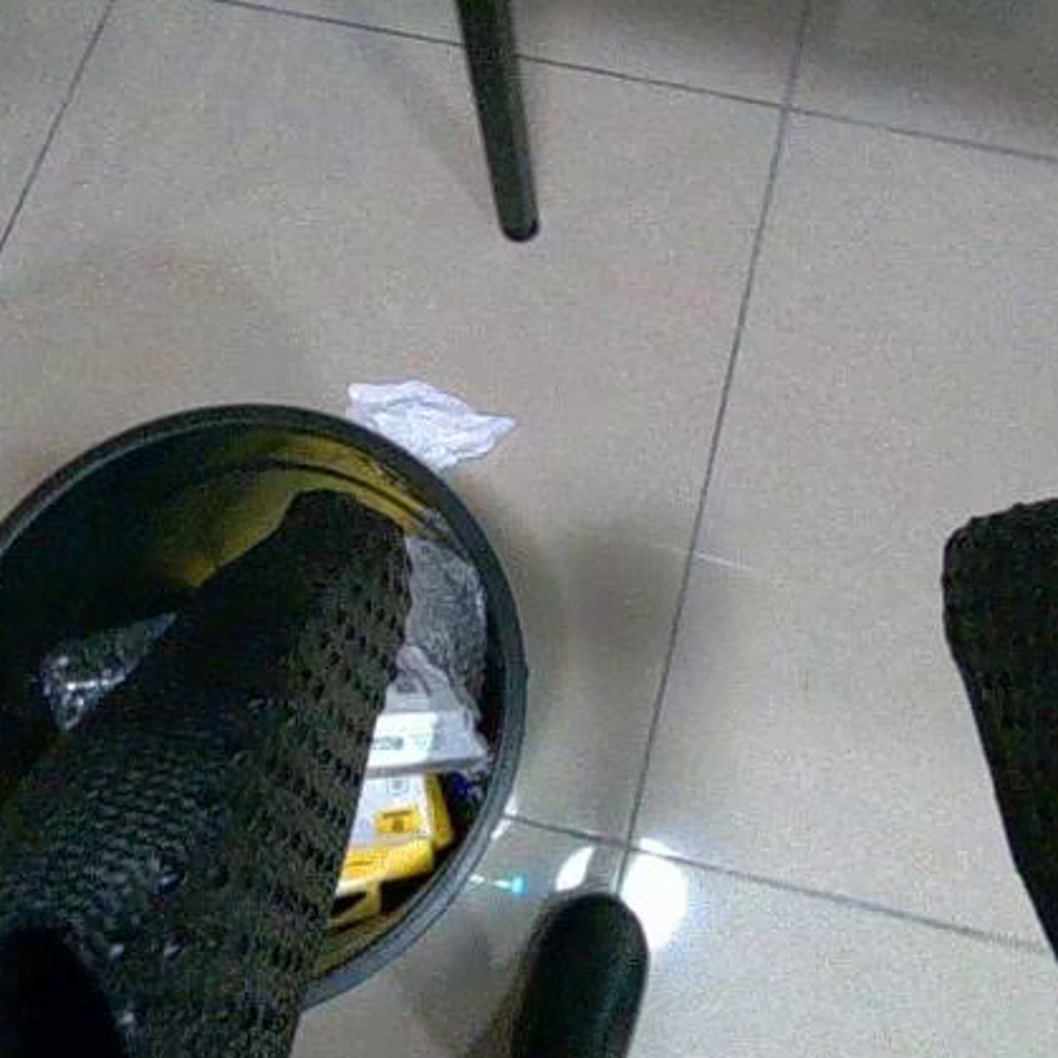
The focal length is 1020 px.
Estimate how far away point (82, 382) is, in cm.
72.1
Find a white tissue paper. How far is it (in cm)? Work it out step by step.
Location: (415, 415)
Opposite edges: (350, 392), (487, 450)
Size in pixels = √((487 - 350)² + (450 - 392)²) = 149 px
Actual size ≈ 10.7 cm
Depth = focal length × actual size / size in pixels = 1020 × 10.7 / 149 = 73.2 cm
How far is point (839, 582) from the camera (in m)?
0.678
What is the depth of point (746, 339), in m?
0.733
